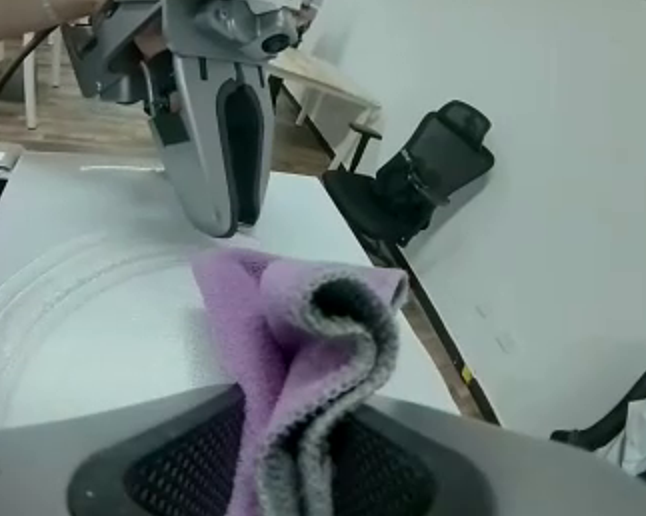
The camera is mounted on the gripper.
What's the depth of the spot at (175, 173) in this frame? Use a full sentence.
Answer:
Looking through the camera, the spot at (175, 173) is about 14.6 cm away.
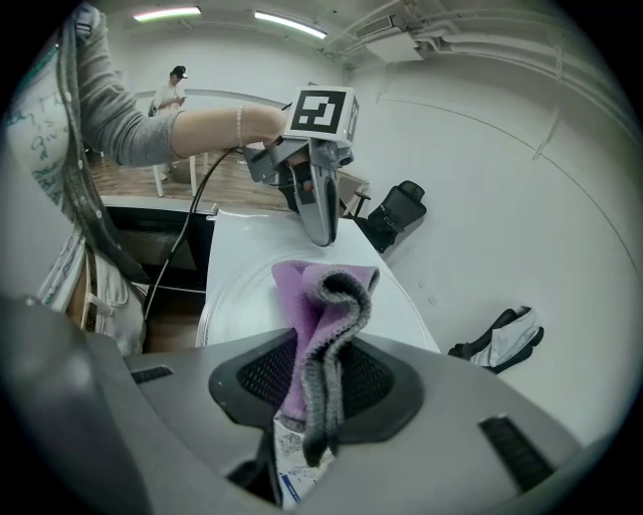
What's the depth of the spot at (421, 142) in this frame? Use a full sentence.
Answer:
Looking through the camera, the spot at (421, 142) is about 143.9 cm away.
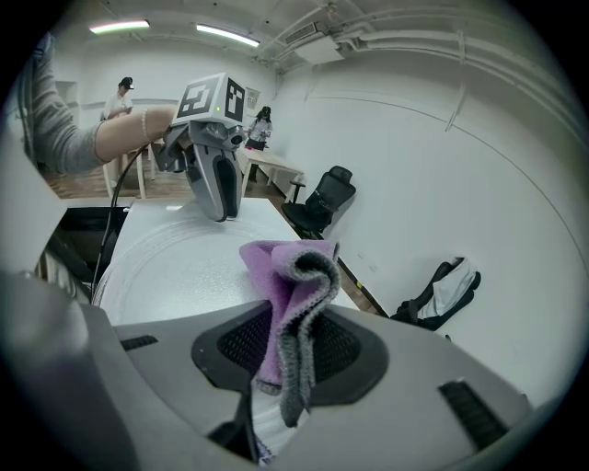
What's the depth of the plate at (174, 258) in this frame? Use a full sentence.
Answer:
Looking through the camera, the plate at (174, 258) is about 12.2 cm away.
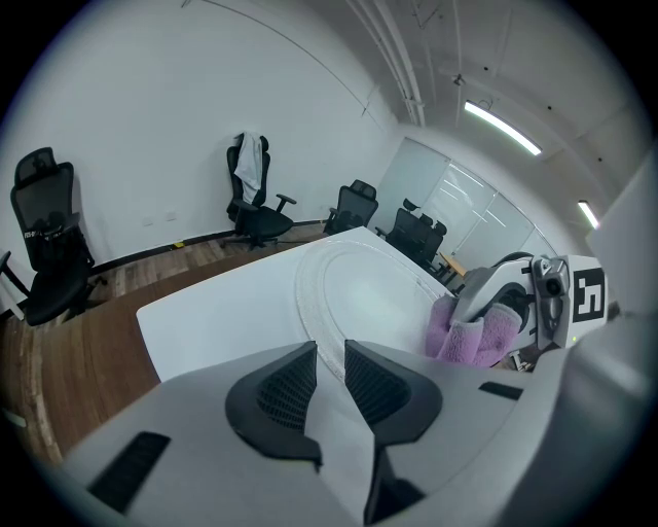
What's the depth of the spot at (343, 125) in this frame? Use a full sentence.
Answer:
Looking through the camera, the spot at (343, 125) is about 170.1 cm away.
